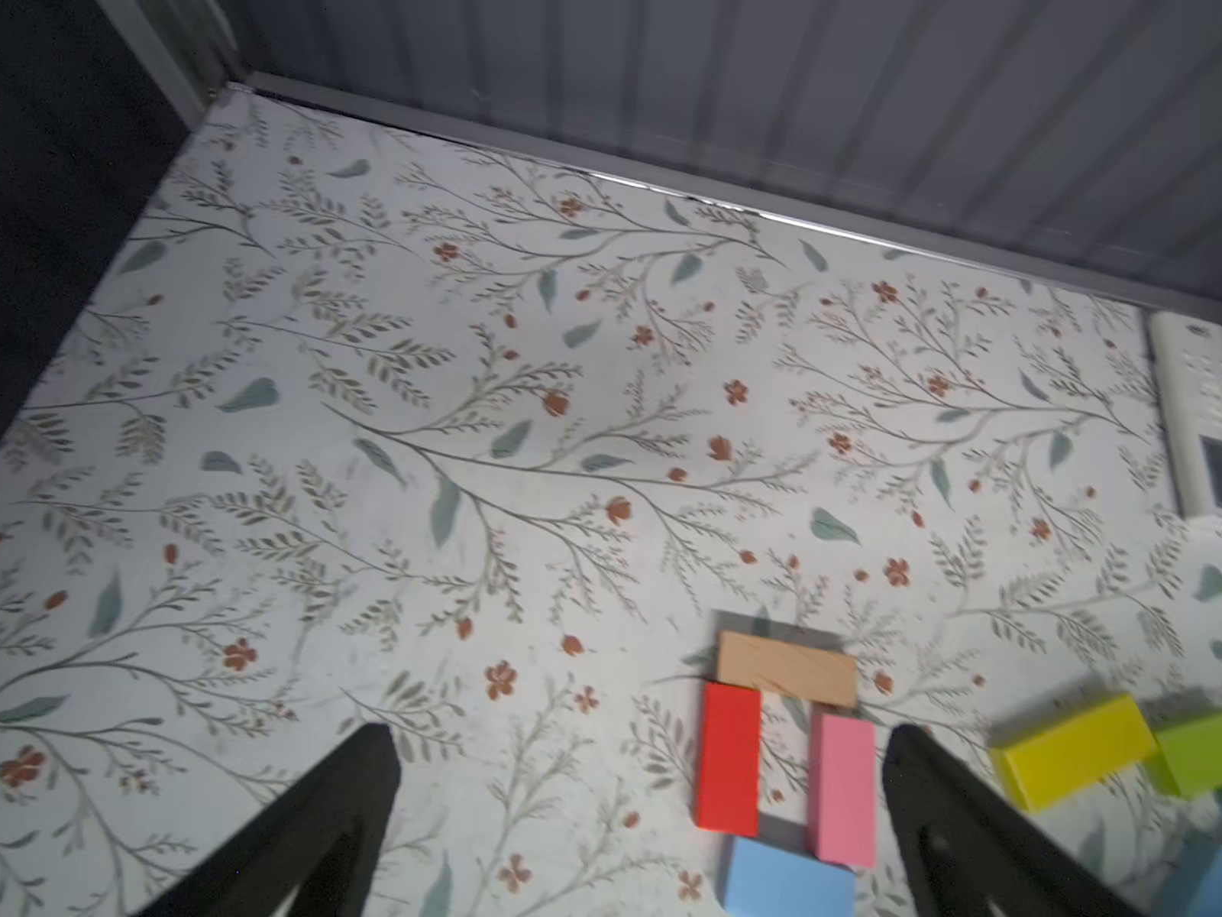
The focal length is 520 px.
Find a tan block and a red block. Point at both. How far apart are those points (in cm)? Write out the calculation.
Tan block: at (762, 663), depth: about 27.0 cm
Red block: at (726, 800), depth: about 24.6 cm
Difference across the image: about 5.7 cm
Depth difference = 27.0 - 24.6 = 2.4 cm
Distance = sqrt(difference across the image^2 + depth difference^2) = sqrt(5.7^2 + 2.4^2) = 6.2 cm
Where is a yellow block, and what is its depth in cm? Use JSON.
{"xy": [1104, 740], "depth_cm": 28.0}
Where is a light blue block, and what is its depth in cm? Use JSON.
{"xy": [1210, 886], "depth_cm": 26.1}
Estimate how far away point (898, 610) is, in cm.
30.4
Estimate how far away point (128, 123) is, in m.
0.357
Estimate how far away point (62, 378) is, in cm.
28.8
